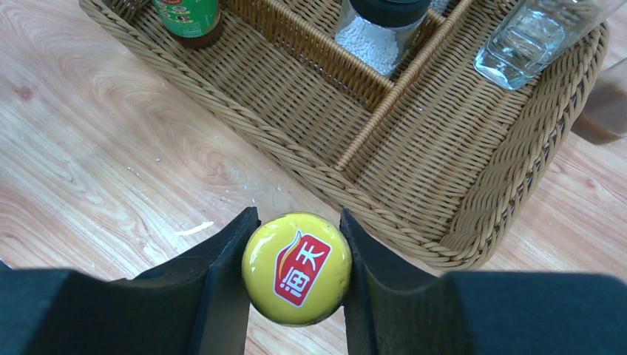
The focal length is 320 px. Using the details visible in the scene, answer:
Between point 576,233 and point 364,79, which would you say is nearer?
point 364,79

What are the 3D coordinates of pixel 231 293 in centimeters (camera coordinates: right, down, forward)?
(-2.6, 3.8, 10.2)

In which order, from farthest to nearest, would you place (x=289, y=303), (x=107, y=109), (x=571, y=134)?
(x=571, y=134), (x=107, y=109), (x=289, y=303)

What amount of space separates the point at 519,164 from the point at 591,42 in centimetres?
13.9

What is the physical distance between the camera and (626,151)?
324 mm

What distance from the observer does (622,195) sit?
0.311m

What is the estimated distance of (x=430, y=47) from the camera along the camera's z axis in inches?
10.49

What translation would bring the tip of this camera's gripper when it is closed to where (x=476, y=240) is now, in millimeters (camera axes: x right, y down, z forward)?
(125, 27, 78)

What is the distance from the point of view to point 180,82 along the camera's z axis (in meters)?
0.241

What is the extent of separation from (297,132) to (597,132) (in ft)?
0.959

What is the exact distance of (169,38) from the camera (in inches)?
12.19

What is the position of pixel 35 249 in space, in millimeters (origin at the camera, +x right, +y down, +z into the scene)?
(-229, 62, 263)

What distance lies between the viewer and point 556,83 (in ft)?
0.968

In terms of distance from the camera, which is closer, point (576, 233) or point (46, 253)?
point (46, 253)

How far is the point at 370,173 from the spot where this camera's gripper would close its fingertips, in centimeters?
15.6

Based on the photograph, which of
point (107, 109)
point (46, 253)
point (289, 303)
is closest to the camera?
point (289, 303)

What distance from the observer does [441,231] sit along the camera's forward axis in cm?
27.6

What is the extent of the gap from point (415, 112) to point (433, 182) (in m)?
0.071

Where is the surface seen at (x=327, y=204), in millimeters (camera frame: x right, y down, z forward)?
(15, 26, 288)

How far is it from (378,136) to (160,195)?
206mm

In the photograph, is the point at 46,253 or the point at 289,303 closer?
the point at 289,303

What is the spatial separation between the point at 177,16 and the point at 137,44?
0.134 ft

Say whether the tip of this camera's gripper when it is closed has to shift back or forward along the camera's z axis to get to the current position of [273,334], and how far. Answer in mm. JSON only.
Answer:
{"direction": "forward", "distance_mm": 110}

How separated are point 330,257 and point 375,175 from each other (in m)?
0.208

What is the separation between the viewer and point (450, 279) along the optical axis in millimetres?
39

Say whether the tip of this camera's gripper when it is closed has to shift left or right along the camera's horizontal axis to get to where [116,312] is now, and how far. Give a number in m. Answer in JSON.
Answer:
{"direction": "left", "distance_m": 0.024}

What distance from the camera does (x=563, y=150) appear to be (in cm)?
32.0
